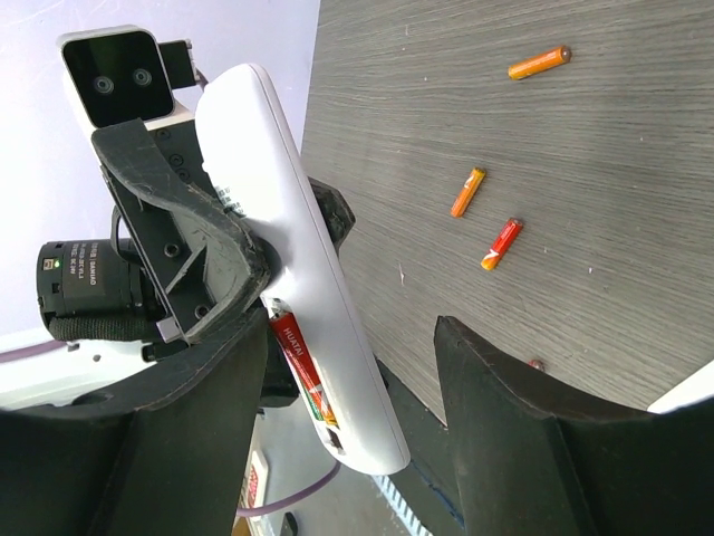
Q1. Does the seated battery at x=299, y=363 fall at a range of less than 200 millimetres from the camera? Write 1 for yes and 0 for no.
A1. 1

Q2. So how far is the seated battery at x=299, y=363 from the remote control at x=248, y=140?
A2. 72 millimetres.

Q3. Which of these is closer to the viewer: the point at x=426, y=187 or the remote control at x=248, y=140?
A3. The remote control at x=248, y=140.

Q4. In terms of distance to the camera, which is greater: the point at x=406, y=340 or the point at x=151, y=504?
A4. The point at x=406, y=340.

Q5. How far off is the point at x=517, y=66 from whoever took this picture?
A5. 297 millimetres.

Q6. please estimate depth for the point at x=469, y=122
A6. 352 millimetres.

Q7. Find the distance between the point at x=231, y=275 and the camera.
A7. 139 millimetres.

